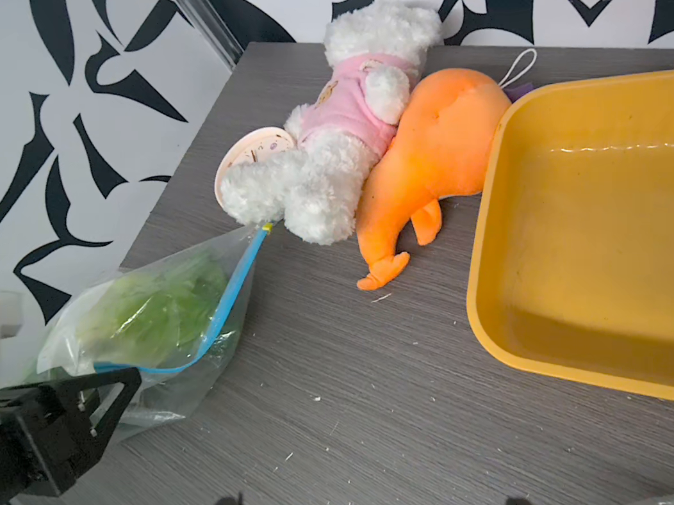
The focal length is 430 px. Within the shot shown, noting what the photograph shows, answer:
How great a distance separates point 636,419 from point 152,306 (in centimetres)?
42.5

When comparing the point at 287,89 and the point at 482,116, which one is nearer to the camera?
the point at 482,116

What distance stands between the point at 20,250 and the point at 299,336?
1.412 feet

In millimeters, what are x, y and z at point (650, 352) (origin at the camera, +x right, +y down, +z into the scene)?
(241, 72, 302)

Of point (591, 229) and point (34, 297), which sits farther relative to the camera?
point (34, 297)

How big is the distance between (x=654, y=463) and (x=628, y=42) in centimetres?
39.0

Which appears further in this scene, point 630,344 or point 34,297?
point 34,297

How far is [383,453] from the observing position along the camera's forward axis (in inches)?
14.89

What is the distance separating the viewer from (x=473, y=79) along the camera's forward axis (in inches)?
14.99

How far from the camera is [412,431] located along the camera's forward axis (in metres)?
0.37

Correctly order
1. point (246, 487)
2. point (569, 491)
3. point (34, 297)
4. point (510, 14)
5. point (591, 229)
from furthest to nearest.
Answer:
point (34, 297) > point (510, 14) > point (246, 487) > point (591, 229) > point (569, 491)

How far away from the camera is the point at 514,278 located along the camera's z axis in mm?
376

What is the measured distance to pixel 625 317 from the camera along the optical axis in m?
0.32

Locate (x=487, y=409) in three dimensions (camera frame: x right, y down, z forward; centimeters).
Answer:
(13.0, 12.6, 35.0)

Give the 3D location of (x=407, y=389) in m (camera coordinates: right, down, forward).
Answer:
(0.067, 0.120, 0.392)

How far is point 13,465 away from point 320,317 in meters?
0.27

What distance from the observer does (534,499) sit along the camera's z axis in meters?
0.31

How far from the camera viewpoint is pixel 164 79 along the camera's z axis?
2.430ft

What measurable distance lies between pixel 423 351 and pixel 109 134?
0.57 meters

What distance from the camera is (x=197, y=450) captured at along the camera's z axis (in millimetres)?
472

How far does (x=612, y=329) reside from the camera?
0.32 metres

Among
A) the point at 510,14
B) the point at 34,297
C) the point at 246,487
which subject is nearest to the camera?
the point at 246,487

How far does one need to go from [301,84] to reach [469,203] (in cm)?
34.6
